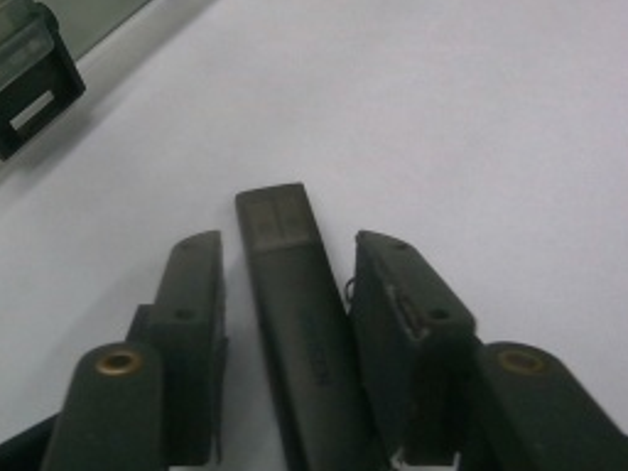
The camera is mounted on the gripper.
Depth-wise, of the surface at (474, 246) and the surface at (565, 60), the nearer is the surface at (474, 246).
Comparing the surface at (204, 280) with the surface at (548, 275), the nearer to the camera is the surface at (204, 280).
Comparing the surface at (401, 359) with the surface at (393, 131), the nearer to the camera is the surface at (401, 359).
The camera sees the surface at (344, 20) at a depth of 15.6 centimeters.
